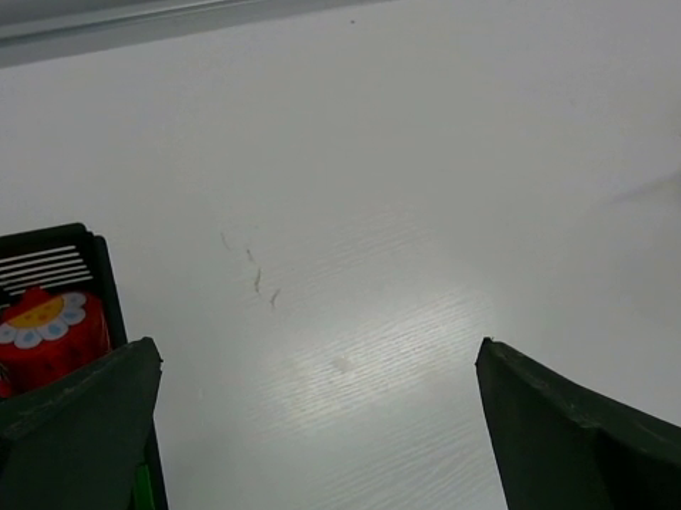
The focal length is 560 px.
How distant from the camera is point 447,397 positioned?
0.43m

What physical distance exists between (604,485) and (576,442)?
1.0 cm

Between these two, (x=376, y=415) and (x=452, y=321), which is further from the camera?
(x=452, y=321)

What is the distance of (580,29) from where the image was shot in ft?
1.94

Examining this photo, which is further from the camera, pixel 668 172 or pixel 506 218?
pixel 668 172

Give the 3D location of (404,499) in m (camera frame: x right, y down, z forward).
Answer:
(0.046, 0.177, 0.394)

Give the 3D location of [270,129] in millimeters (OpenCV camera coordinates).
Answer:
(-57, -101, 458)

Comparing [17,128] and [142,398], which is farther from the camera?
[17,128]

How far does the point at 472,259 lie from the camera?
1.547 feet

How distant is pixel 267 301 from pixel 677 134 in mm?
469

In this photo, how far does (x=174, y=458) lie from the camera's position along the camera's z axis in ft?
1.19

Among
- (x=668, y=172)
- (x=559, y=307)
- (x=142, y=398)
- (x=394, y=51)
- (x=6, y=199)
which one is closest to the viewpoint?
(x=142, y=398)

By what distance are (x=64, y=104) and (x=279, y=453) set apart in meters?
0.30

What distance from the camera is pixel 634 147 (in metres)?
0.56

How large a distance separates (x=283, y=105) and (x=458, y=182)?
0.537ft

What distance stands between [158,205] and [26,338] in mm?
141

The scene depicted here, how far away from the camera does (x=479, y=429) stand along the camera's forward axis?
425 mm

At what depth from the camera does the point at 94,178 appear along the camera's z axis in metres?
0.41

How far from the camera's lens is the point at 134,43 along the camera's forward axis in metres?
0.45

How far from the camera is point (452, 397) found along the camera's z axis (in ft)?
1.41

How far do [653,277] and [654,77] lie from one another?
231 millimetres

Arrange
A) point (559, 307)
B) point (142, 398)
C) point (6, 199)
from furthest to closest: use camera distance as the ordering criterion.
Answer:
point (559, 307), point (6, 199), point (142, 398)

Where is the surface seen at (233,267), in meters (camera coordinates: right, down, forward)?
(-0.079, 0.010, 0.415)
